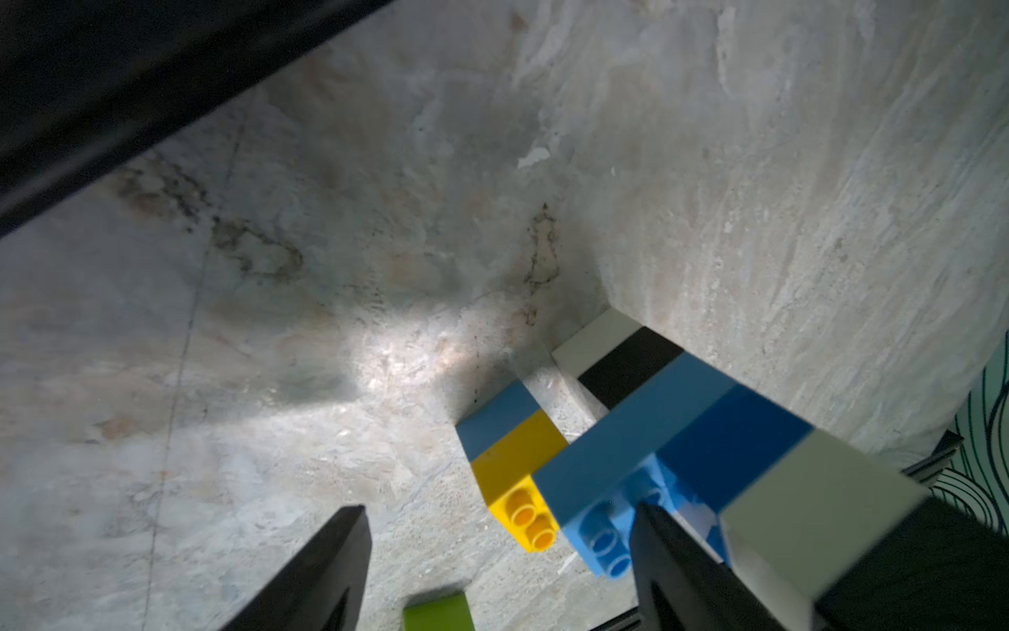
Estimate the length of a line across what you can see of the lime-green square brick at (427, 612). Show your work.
Actual size ≈ 3.1 cm
Endpoints: (403, 612), (469, 612)
Size in the image = 469 − 403 = 66 px
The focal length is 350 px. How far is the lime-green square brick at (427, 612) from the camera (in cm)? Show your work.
Depth = focal length × actual size / size in the image = 350 × 3.1 / 66 = 16.4 cm
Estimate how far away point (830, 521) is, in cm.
7.4
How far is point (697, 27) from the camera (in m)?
0.118
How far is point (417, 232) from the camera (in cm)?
10.9
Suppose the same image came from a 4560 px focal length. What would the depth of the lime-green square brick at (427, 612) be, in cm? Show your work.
Depth = focal length × actual size / size in the image = 4560 × 3.1 / 66 = 214.2 cm
